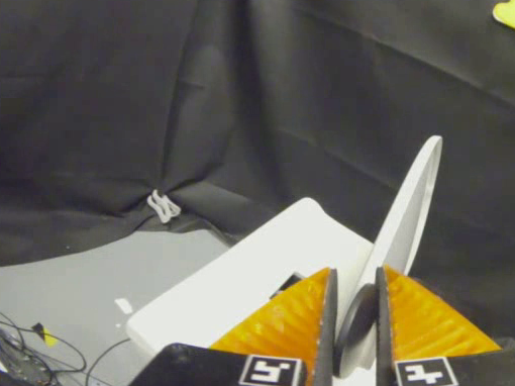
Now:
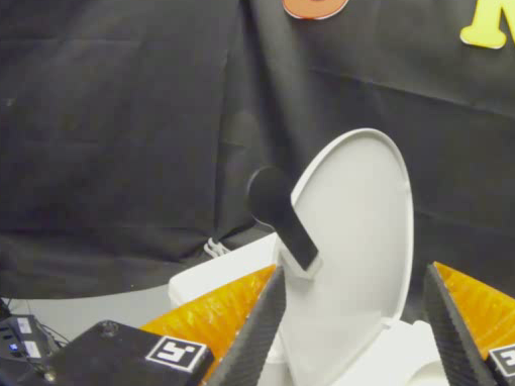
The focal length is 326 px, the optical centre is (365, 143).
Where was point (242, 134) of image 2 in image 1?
[204, 74]
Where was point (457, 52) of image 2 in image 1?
[484, 27]
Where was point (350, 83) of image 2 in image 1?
[347, 34]
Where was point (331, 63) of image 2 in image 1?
[328, 8]
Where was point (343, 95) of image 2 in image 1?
[335, 46]
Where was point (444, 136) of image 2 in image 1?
[442, 115]
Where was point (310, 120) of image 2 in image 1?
[290, 68]
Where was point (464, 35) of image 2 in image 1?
[497, 11]
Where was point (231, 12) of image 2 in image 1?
out of view
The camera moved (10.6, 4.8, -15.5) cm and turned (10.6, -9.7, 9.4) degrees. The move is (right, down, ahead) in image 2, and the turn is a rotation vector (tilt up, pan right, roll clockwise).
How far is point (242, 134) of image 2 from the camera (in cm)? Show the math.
Match in image 1: (204, 74)
Lens distortion: too large to triangulate
Estimated depth ≈ 134.4 cm
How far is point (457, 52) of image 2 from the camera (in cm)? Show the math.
Match in image 1: (484, 27)
Lens distortion: too large to triangulate
Estimated depth ≈ 92.5 cm
